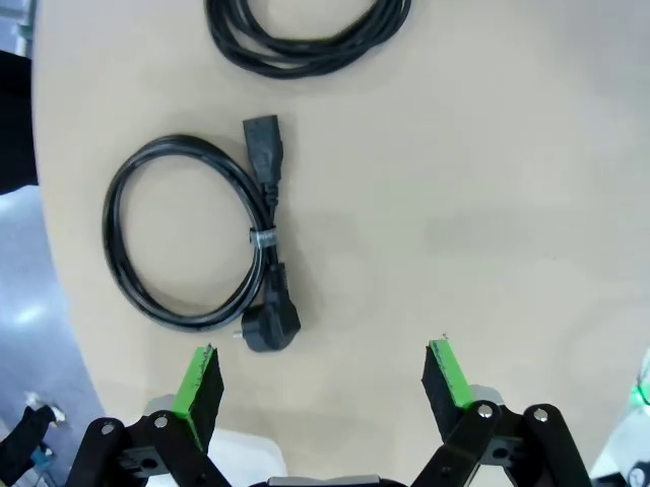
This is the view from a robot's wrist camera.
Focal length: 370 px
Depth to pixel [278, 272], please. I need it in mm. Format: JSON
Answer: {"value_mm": 252}
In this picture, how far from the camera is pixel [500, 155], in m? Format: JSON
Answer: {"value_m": 0.226}
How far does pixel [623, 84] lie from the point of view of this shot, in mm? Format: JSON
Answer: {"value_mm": 193}
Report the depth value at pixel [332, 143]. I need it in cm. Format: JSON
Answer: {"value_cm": 24.0}
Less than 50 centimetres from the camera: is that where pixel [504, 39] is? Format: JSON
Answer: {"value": true}
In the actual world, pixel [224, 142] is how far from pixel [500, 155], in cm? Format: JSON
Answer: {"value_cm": 19.2}
